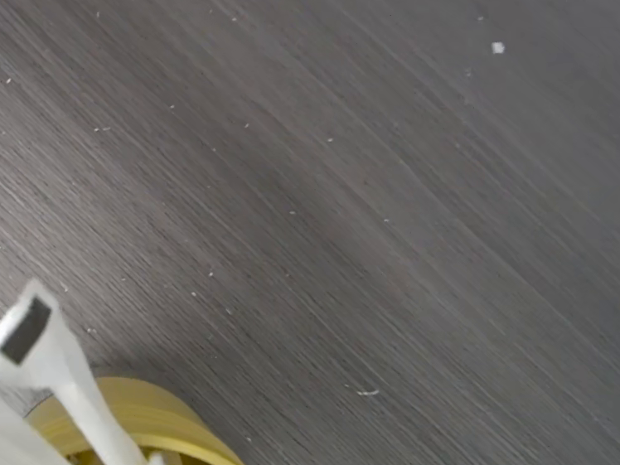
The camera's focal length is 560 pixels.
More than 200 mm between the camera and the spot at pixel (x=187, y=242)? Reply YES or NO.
YES.
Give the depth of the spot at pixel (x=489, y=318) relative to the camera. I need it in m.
Along the camera's viewing axis, the spot at pixel (x=489, y=318) is 0.362 m out.
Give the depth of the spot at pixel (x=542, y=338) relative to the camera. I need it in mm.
In this image, the depth of the spot at pixel (x=542, y=338) is roughly 372 mm.
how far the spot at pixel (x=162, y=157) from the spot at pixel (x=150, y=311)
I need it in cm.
The vector from the spot at pixel (x=162, y=157) to the spot at pixel (x=150, y=311) has a length of 8.0 cm.
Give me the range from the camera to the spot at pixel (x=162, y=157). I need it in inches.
Looking through the camera, the spot at pixel (x=162, y=157) is about 11.9 in away.
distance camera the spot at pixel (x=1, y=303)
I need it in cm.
The z-distance from the camera to the spot at pixel (x=1, y=303) is 26.5 cm.
